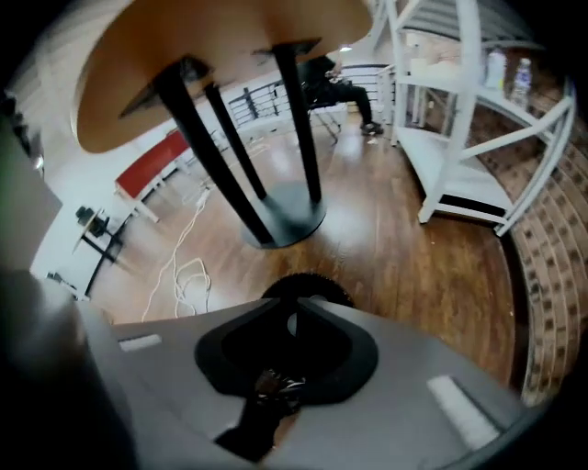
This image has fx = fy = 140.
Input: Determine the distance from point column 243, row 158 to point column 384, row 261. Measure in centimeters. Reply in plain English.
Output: The vector from point column 243, row 158 to point column 384, row 261 has a length of 81.3 centimeters.
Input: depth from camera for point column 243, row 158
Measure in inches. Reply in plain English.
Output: Seen from the camera, point column 243, row 158 lies at a depth of 26.0 inches.
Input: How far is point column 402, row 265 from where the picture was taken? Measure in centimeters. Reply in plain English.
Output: Point column 402, row 265 appears at a camera distance of 43.3 centimeters.
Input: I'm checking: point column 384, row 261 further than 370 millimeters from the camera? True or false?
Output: true
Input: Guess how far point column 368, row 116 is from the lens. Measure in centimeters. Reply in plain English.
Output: Measured from the camera, point column 368, row 116 is 113.9 centimeters away.
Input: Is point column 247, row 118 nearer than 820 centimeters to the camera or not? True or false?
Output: true
